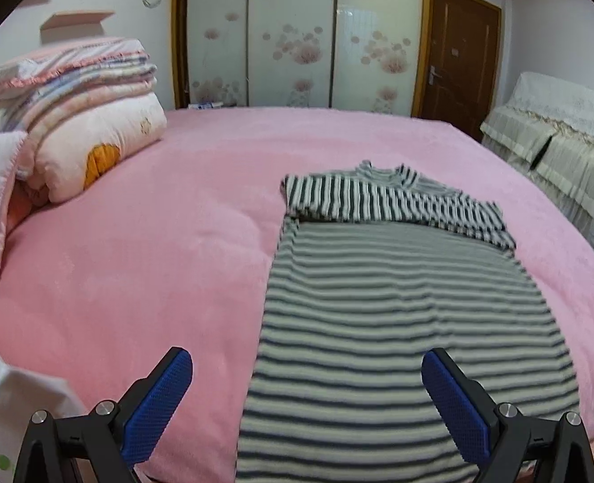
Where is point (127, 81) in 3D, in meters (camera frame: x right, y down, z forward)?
(-0.550, -0.543, 0.662)

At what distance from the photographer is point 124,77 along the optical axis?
2.082 feet

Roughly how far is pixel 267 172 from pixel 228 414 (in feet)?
1.75

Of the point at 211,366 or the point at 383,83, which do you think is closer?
the point at 211,366

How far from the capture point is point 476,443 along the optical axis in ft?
0.17

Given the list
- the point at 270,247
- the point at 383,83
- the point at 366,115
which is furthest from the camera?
the point at 383,83

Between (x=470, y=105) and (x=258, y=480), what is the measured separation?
334.3 cm

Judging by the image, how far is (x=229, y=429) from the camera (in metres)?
0.19

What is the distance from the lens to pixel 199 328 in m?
0.27

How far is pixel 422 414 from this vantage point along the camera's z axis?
19.4 centimetres

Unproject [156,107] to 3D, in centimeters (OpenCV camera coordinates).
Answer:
(-52.4, -51.9, 85.1)

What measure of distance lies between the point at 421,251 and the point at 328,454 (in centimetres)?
30.5

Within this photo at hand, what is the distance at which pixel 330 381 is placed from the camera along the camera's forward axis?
0.23 m

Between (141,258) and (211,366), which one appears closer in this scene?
(211,366)

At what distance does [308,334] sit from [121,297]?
24.4 centimetres

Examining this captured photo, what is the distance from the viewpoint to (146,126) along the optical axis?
0.80 meters

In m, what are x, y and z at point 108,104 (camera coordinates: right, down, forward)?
(-0.571, -0.436, 0.615)

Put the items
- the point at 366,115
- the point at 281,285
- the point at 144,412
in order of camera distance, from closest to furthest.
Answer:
1. the point at 144,412
2. the point at 281,285
3. the point at 366,115

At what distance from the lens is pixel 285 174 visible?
0.62m

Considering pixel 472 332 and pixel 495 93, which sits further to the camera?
pixel 495 93

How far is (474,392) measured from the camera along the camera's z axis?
2.58 inches

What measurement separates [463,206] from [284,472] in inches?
21.96

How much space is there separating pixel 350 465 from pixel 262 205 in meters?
0.42
